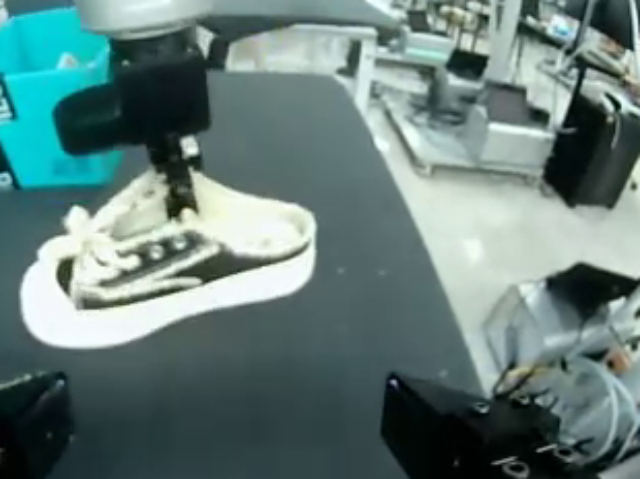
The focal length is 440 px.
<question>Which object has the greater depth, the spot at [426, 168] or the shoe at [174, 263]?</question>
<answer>The spot at [426, 168]</answer>
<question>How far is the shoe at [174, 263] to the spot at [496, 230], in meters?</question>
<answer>1.698 meters</answer>
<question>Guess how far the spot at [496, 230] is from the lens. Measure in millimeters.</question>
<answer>1771 millimeters</answer>
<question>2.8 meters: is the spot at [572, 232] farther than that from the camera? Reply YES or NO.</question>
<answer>NO</answer>
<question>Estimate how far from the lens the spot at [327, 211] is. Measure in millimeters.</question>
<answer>507 millimeters</answer>
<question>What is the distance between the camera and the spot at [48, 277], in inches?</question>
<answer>12.6 inches</answer>
